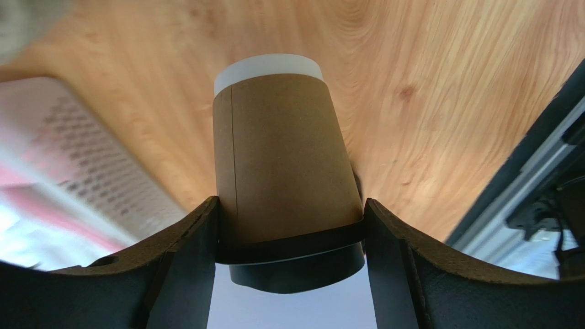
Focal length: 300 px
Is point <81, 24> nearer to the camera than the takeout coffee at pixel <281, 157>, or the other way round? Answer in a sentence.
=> That would be the takeout coffee at pixel <281, 157>.
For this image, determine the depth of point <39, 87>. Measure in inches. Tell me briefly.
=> Estimated at 10.1 in.
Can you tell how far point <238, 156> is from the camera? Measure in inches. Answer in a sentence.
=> It's about 5.1 in away.
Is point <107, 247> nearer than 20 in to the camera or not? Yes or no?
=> yes
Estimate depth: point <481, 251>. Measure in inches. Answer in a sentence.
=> I'd estimate 18.0 in.
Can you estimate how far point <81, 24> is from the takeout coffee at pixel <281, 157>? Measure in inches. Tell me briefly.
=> Estimated: 8.8 in.
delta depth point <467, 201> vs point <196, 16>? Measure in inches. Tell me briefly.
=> Just about 5.9 in.
